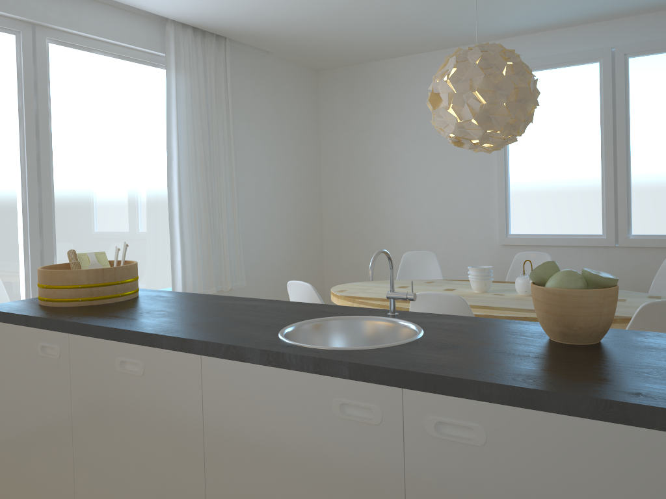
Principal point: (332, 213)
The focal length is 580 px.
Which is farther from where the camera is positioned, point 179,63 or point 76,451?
point 179,63

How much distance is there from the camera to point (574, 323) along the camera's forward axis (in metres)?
1.37

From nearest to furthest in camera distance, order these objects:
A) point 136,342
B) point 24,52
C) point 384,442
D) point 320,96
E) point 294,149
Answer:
point 384,442 → point 136,342 → point 24,52 → point 294,149 → point 320,96

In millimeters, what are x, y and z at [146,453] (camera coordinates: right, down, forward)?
(-547, 708, 1691)

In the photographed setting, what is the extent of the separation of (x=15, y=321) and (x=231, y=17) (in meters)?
2.89

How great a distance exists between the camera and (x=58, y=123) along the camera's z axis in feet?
12.1

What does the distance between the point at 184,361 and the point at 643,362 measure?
114 cm

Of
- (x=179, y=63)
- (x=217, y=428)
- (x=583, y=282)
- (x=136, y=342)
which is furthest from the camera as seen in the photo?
(x=179, y=63)

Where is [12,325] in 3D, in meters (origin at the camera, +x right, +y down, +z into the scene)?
(-1.15, 0.40, 2.06)

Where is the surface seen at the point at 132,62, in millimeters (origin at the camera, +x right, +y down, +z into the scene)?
(-1460, -1097, 4189)

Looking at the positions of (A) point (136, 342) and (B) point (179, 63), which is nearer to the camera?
(A) point (136, 342)

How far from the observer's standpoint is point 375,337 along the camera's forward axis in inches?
69.7

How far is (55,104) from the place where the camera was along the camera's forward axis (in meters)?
3.68

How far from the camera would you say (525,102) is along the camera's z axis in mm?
3187

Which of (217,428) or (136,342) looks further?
(136,342)

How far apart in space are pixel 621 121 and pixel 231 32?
317 cm

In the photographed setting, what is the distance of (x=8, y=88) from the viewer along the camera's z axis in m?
3.43

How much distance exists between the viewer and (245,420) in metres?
1.48

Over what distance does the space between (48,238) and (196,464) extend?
2.51 meters

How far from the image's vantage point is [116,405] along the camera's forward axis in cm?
176

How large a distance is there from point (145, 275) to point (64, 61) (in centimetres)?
158

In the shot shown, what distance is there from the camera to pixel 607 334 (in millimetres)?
1492

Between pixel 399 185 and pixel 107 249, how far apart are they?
9.18 feet
